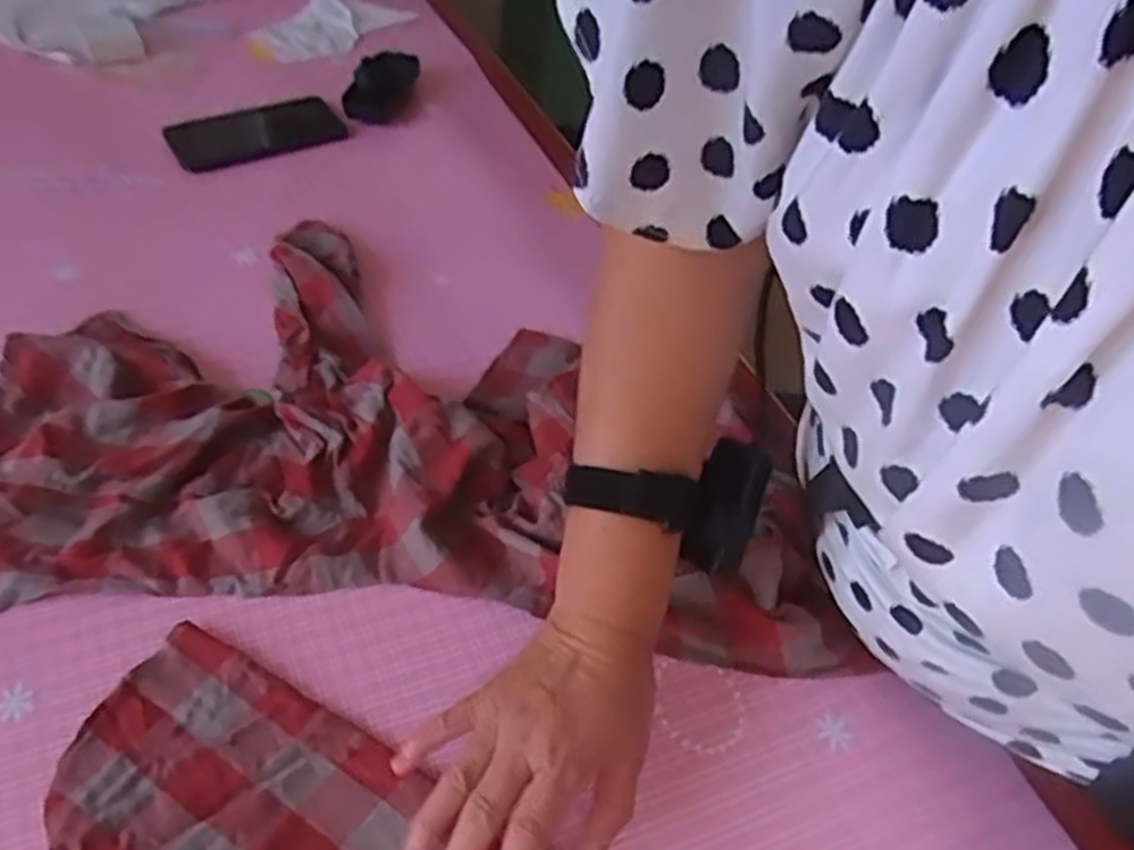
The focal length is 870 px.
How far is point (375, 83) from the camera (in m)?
0.879
